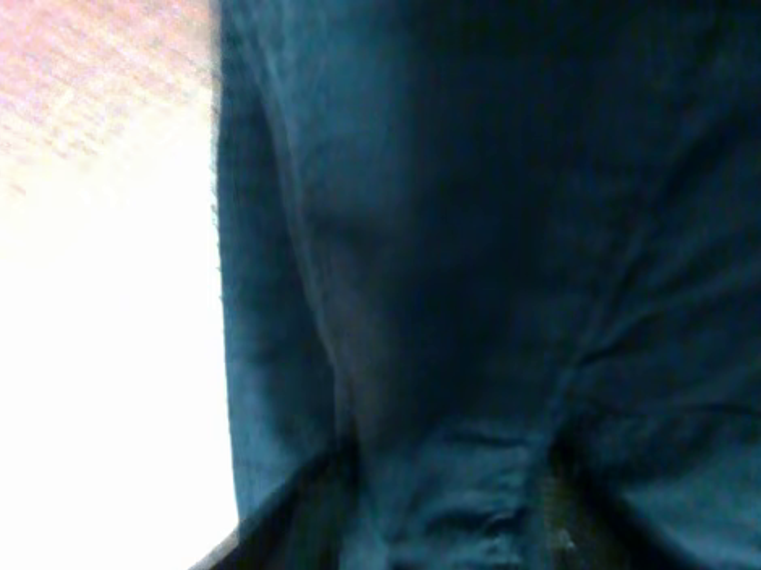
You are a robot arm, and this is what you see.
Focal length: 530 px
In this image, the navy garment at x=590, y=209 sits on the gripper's right.
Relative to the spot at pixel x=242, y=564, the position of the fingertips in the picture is higher.
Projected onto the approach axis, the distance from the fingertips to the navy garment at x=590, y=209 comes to 12 mm.
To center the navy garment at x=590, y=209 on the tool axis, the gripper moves 24 mm to the right and 47 mm up.
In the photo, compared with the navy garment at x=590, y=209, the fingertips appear lower.
